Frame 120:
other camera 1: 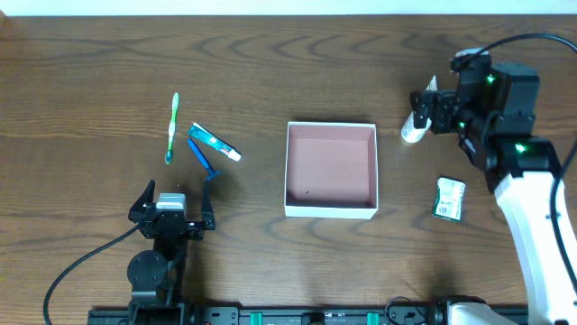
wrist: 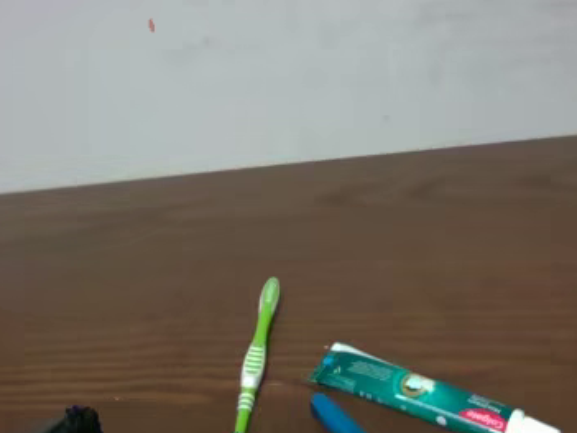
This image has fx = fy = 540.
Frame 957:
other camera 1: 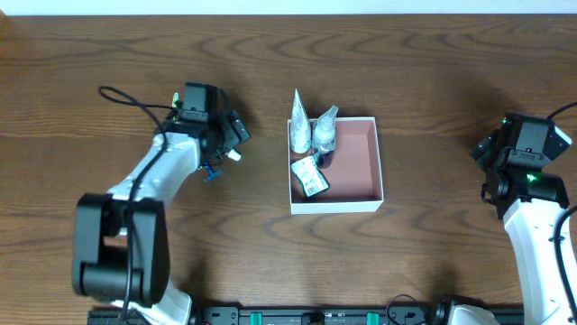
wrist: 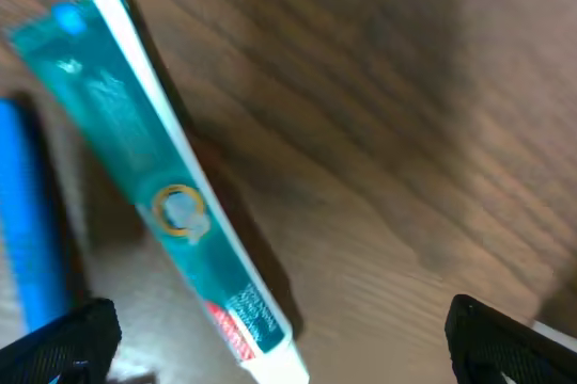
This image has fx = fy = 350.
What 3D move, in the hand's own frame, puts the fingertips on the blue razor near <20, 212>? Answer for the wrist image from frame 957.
7.2 cm to the left / 2.3 cm up / 1.6 cm forward
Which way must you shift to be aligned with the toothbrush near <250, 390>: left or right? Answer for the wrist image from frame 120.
left
